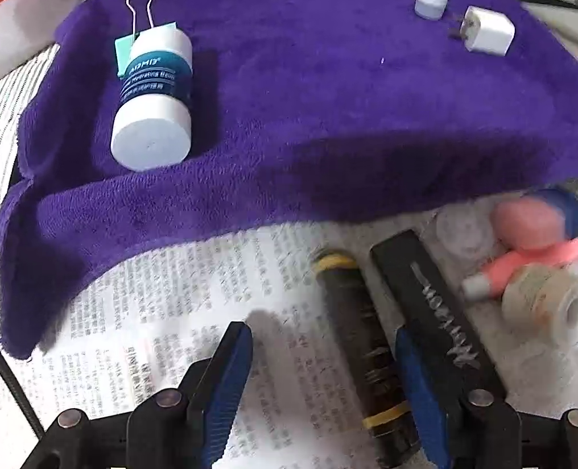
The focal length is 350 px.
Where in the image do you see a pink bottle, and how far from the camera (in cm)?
[502, 272], 12.1 cm

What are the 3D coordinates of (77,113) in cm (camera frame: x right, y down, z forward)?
(-12.3, -6.9, 16.5)

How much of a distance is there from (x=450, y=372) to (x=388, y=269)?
0.05 m

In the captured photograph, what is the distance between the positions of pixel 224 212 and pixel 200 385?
0.07 metres

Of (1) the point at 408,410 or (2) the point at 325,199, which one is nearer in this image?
(1) the point at 408,410

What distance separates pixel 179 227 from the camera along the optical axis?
0.13 m

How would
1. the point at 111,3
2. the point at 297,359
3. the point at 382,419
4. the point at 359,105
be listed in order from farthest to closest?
the point at 111,3 → the point at 359,105 → the point at 297,359 → the point at 382,419

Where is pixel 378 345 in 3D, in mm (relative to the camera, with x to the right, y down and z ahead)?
(30, 38, 113)

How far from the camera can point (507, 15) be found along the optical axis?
0.20 meters

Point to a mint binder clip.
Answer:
(130, 41)

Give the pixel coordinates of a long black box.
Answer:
[432, 319]

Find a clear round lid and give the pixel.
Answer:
(463, 237)

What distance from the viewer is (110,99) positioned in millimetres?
180

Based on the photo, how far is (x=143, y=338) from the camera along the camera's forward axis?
4.98 inches

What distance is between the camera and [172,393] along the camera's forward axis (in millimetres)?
78

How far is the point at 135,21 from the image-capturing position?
20.6cm

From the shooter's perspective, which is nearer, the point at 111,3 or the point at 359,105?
the point at 359,105

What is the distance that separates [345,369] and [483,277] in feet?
0.21

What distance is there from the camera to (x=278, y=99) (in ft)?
0.56

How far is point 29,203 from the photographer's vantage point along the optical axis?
106mm

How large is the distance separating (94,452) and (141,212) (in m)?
0.08
